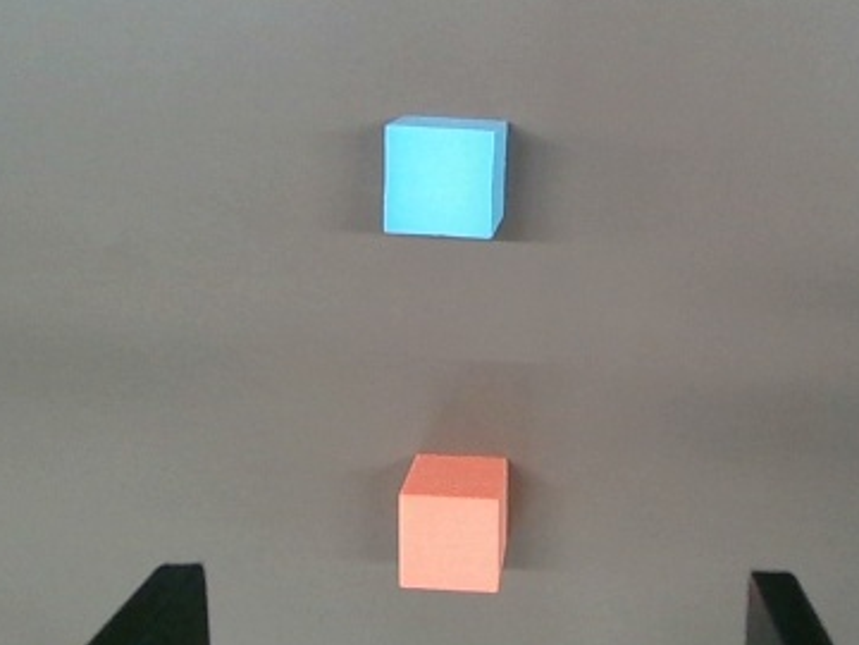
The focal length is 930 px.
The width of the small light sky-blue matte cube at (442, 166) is 65 millimeters.
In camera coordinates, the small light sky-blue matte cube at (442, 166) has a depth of 494 millimeters.
